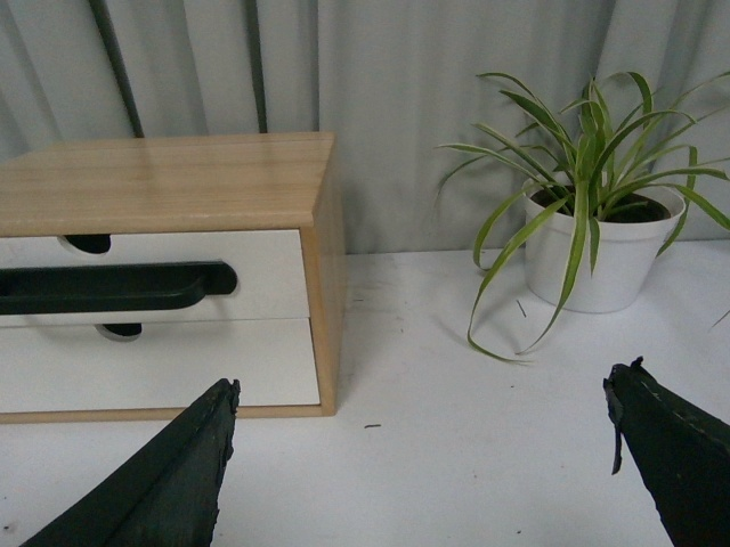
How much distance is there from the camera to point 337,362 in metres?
0.47

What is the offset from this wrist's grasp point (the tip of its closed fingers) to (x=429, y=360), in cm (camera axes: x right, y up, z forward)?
(6.3, -6.9, 40.8)

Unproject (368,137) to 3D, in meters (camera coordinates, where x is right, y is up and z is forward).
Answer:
(0.005, 0.194, 0.621)

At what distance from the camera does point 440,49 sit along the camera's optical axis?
55.7 cm

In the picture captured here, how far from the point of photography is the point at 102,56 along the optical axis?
56.5cm

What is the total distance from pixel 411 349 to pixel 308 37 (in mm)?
397

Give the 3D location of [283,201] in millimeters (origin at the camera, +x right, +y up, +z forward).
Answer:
(-63, 60, 348)

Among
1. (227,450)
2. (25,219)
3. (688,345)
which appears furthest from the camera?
(688,345)

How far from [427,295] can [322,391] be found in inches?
9.79

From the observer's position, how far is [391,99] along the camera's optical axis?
0.59m

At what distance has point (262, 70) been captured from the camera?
0.57 meters

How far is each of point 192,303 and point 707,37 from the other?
65.4cm

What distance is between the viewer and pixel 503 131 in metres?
0.61

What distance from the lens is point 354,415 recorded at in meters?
0.44

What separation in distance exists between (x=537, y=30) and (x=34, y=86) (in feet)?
2.09

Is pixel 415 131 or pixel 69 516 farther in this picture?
pixel 415 131

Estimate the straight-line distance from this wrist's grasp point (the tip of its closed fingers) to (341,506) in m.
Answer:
0.31

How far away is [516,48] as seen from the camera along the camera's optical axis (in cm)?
55.8

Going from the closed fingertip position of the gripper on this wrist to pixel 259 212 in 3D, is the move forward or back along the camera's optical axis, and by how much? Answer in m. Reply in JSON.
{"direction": "forward", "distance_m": 0.229}

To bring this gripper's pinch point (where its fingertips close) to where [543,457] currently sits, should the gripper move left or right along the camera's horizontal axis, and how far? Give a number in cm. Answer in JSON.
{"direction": "right", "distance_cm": 14.7}

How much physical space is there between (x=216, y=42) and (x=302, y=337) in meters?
0.39

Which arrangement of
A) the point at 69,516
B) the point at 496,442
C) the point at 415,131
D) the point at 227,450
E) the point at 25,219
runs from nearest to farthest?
the point at 69,516 < the point at 227,450 < the point at 25,219 < the point at 496,442 < the point at 415,131

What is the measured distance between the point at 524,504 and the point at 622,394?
0.31 meters

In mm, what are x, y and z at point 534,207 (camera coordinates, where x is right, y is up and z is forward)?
(203, 86, 546)

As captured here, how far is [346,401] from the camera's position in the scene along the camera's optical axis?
1.506ft

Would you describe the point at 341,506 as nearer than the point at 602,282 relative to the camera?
Yes
